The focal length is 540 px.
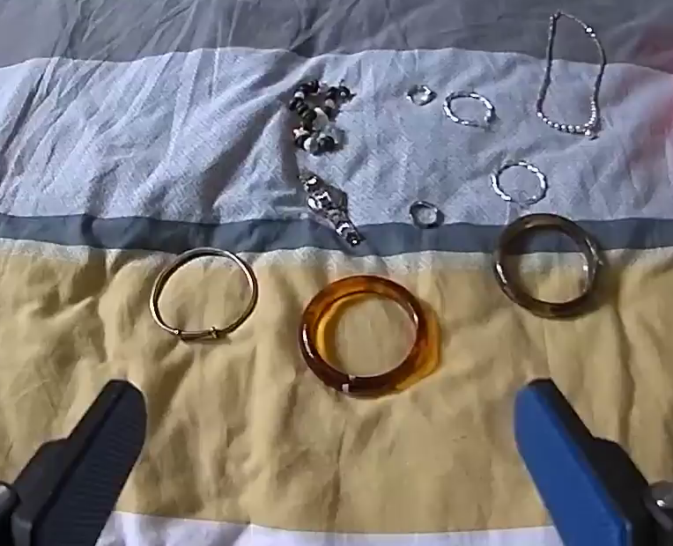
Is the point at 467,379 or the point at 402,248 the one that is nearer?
the point at 467,379

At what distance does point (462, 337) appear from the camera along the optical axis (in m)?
0.317

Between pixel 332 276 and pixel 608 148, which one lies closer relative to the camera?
pixel 332 276

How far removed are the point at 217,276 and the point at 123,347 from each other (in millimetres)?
78

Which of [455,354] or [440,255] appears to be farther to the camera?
[440,255]

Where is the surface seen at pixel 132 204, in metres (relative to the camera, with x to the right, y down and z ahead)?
(-0.146, -0.048, 0.366)

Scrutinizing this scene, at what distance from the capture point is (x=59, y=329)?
32.7cm

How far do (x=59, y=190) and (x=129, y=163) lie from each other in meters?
0.060

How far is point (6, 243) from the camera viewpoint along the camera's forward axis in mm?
352

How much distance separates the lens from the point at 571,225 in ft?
1.151

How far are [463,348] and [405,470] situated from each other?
0.263 feet

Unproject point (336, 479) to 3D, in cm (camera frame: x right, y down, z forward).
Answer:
(0.0, 11.5, 28.5)

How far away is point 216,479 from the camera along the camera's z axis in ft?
0.953

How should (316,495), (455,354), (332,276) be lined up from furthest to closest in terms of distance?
1. (332,276)
2. (455,354)
3. (316,495)

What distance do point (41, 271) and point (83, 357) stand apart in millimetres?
74

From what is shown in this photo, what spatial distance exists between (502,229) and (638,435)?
0.538ft

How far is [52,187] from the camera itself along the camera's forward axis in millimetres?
376

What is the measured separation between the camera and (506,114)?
0.403 metres

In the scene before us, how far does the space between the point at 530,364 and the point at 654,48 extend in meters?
0.376

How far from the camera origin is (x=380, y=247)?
0.353m

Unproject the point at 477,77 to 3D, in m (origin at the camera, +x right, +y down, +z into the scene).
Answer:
(0.120, -0.163, 0.423)

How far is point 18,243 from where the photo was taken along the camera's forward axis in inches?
13.89

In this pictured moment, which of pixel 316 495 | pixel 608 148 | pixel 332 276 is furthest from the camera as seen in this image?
pixel 608 148
